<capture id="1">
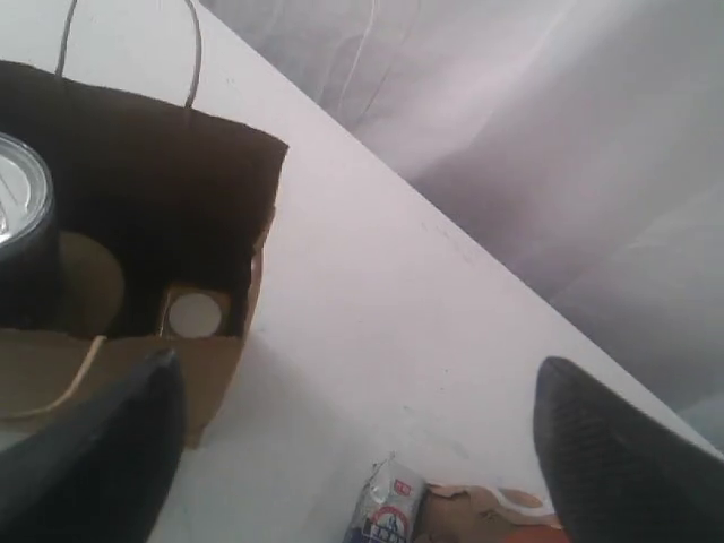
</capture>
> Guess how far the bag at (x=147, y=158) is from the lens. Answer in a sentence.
The camera sees the bag at (x=147, y=158) at a depth of 37.9 cm.
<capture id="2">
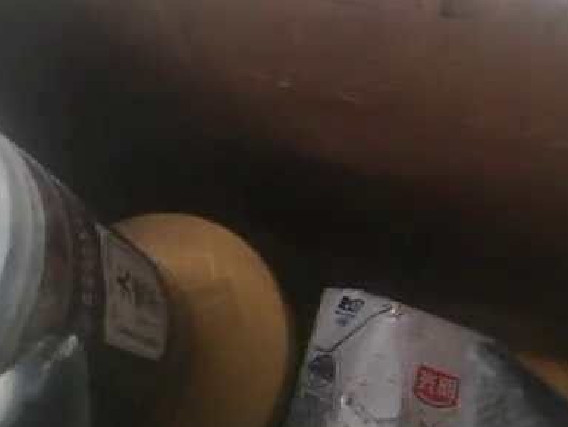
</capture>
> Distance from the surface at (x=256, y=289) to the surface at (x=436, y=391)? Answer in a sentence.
The segment joining the surface at (x=436, y=391) and the surface at (x=256, y=289) has a length of 6.1 cm.
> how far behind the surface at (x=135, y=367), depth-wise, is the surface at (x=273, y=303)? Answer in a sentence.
Behind the surface at (x=135, y=367), at a greater camera distance, sits the surface at (x=273, y=303), by 4.7 cm.
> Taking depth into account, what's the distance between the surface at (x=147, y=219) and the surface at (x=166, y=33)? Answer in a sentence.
The Euclidean distance from the surface at (x=147, y=219) to the surface at (x=166, y=33) measures 6.7 cm.
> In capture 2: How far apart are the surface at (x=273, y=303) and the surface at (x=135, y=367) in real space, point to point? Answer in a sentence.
Measured in 3D, the distance from the surface at (x=273, y=303) to the surface at (x=135, y=367) is 5.8 cm.
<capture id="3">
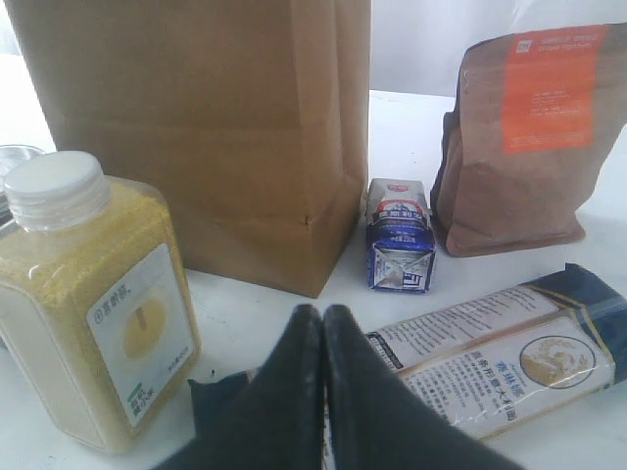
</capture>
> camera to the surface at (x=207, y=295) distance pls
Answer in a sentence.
The depth at the surface at (x=207, y=295) is 37.1 cm.
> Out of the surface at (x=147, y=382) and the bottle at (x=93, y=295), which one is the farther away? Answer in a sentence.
Checking the surface at (x=147, y=382) against the bottle at (x=93, y=295), the farther from the camera turns out to be the surface at (x=147, y=382).
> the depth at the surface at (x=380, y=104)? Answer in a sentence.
Measured from the camera, the surface at (x=380, y=104) is 70.0 cm away.
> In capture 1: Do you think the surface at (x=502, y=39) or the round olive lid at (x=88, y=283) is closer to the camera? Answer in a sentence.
Looking at the surface at (x=502, y=39) and the round olive lid at (x=88, y=283), what sits nearer the lens is the round olive lid at (x=88, y=283).
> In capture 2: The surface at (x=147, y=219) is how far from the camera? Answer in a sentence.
From the lens, the surface at (x=147, y=219) is about 24.1 cm away.
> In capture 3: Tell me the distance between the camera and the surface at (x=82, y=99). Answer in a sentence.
The surface at (x=82, y=99) lies at roughly 32.2 cm from the camera.
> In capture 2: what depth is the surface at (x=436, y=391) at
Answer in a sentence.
Judging by eye, the surface at (x=436, y=391) is 20.7 cm from the camera.
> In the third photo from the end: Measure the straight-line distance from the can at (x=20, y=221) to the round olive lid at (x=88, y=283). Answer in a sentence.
Measured point to point, the can at (x=20, y=221) and the round olive lid at (x=88, y=283) are 10.6 cm apart.
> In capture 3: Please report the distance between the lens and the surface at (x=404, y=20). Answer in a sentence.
Judging by eye, the surface at (x=404, y=20) is 73.7 cm from the camera.
